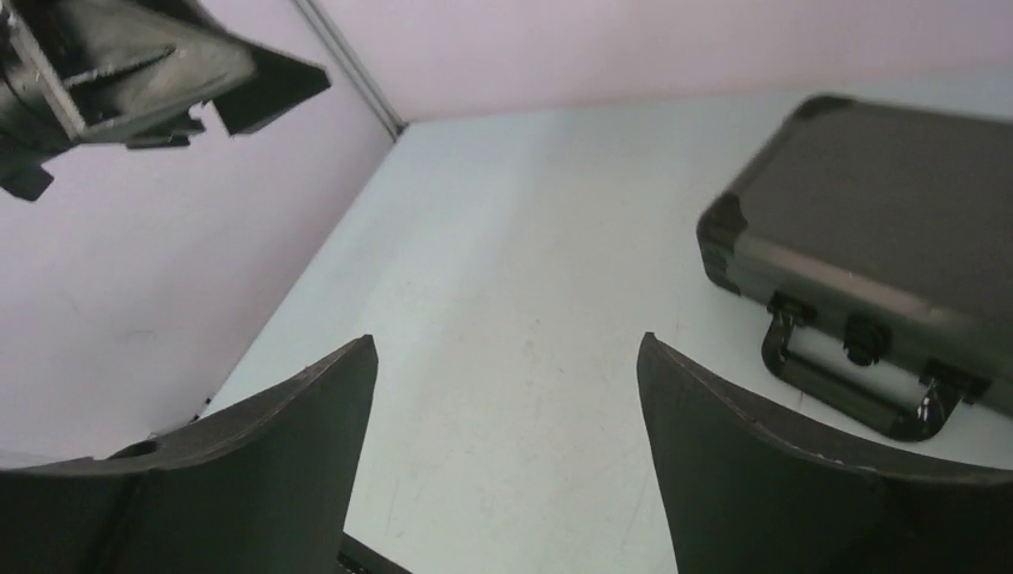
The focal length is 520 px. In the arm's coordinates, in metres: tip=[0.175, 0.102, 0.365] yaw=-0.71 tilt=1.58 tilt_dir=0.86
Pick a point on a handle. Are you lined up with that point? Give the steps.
Handle: at (909, 425)
Spot straight below the gripper: (700, 572)
Error right in the image ≈ 0.176 m
Error up in the image ≈ 0.081 m
Image right, in the arm's axes = (cos(yaw), sin(yaw)) = (cos(-0.71), sin(-0.71)) = (0.758, -0.652)
Image up, in the arm's axes = (-sin(yaw), cos(yaw)) = (0.652, 0.758)
Move = error right × image right + error up × image up = 0.176 × (0.758, -0.652) + 0.081 × (0.652, 0.758) = (0.186, -0.053) m
Target = tip + move = (0.175, 0.102) + (0.186, -0.053) = (0.361, 0.049) m
Length of the move = √(0.186² + (-0.053)²) = 0.193 m
Lined up (within 0.02 m)? 0.193 ≥ 0.02, so no
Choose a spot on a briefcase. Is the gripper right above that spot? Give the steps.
Briefcase: at (855, 227)
Spot straight below the gripper: (700, 572)
Error right in the image ≈ 0.189 m
Error up in the image ≈ 0.218 m
Image right, in the arm's axes = (cos(yaw), sin(yaw)) = (cos(-0.71), sin(-0.71)) = (0.758, -0.652)
Image up, in the arm's axes = (-sin(yaw), cos(yaw)) = (0.652, 0.758)
Move = error right × image right + error up × image up = 0.189 × (0.758, -0.652) + 0.218 × (0.652, 0.758) = (0.285, 0.042) m
Target = tip + move = (0.175, 0.102) + (0.285, 0.042) = (0.460, 0.144) m
Length of the move = √(0.285² + 0.042²) = 0.288 m
Lined up (within 0.02 m)? 0.288 ≥ 0.02, so no
